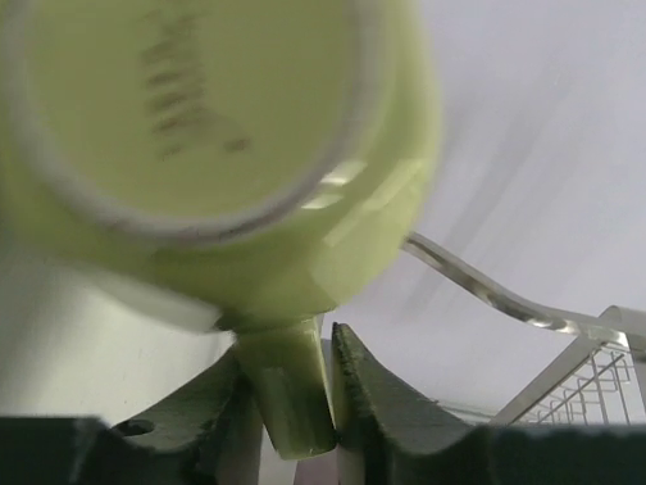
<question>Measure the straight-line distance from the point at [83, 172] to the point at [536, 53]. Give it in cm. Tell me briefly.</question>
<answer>Approximately 44.4 centimetres.</answer>
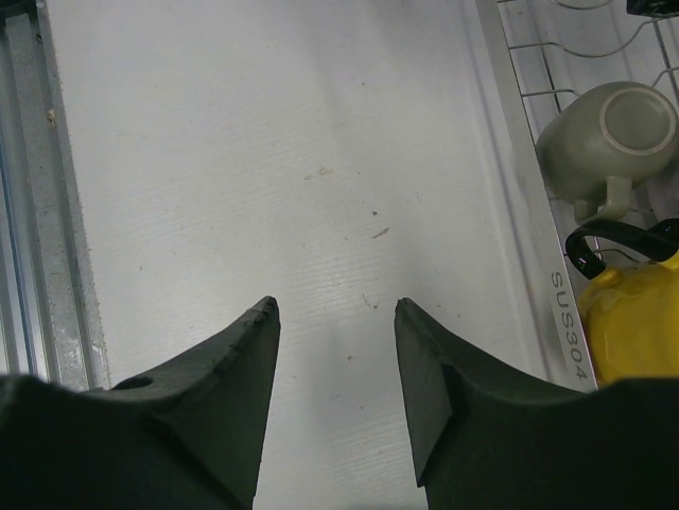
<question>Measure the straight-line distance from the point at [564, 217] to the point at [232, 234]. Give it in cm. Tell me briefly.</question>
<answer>Approximately 24.6 centimetres.</answer>
